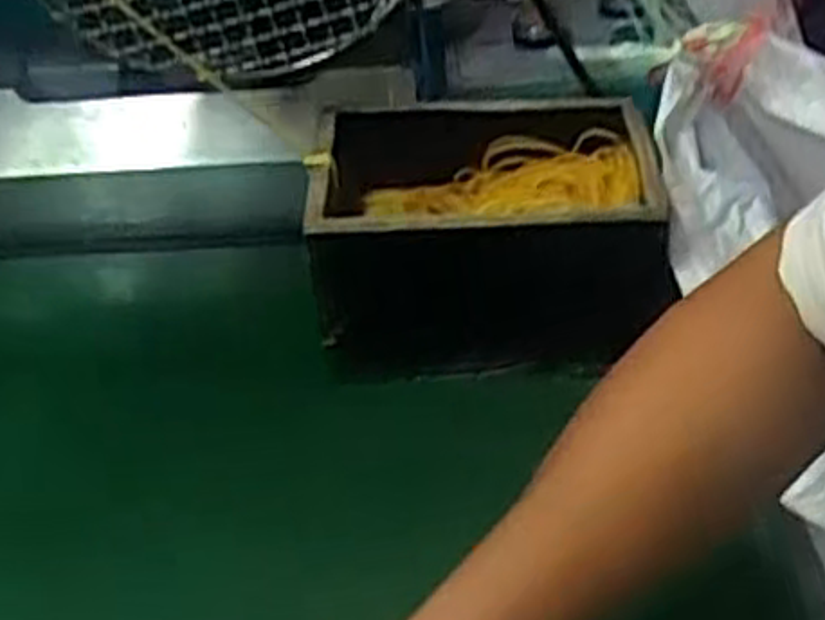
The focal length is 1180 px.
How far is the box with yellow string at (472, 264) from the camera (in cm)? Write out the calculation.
Edges: (302, 232), (668, 232)
True size ≈ 19.4 cm
Apparent size = 668 − 302 = 366 px
Depth = focal length × true size / apparent size = 1180 × 19.4 / 366 = 62.5 cm
